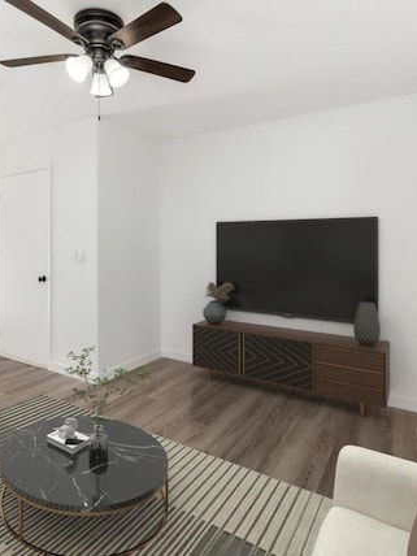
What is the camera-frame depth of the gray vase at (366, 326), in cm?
321.4
